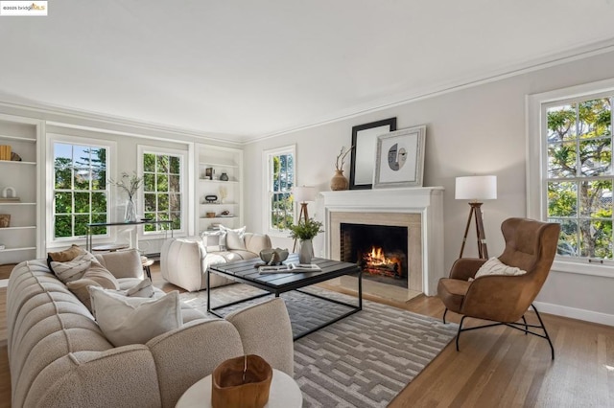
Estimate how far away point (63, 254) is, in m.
2.463
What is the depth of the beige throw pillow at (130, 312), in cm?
120.7
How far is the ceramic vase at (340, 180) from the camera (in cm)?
468.0
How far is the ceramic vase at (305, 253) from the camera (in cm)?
318.8
